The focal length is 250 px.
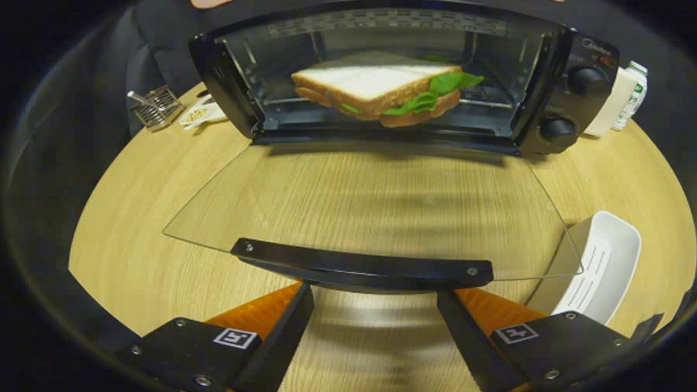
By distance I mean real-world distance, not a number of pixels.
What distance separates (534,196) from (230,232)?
1.057 feet

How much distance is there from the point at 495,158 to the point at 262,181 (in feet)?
0.88

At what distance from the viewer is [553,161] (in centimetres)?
22.9

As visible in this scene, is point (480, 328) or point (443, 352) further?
point (443, 352)

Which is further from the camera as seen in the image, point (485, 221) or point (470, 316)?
point (485, 221)

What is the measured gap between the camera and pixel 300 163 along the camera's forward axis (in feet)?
0.97

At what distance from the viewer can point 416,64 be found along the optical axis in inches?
8.49

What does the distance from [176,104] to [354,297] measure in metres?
0.74

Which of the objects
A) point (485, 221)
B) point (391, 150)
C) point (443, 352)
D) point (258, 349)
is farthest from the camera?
point (391, 150)

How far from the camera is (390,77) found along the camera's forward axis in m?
0.21

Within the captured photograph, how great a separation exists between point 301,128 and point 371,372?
0.956 feet

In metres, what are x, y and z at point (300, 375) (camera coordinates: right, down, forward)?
(-0.045, 0.170, 0.158)

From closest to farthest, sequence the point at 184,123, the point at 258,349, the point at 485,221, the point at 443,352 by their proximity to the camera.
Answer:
the point at 258,349, the point at 443,352, the point at 485,221, the point at 184,123

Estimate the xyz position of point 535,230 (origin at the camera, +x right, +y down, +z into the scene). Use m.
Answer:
(0.172, 0.037, 0.188)

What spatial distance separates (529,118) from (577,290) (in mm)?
178

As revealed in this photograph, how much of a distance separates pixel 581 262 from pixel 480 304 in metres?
0.11

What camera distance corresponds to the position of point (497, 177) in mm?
232

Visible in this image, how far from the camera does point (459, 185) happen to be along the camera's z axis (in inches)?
9.25

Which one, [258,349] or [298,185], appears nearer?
[258,349]

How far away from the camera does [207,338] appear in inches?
2.81

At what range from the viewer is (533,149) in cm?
20.9

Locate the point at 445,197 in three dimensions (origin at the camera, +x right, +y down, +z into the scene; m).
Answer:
(0.092, 0.001, 0.230)
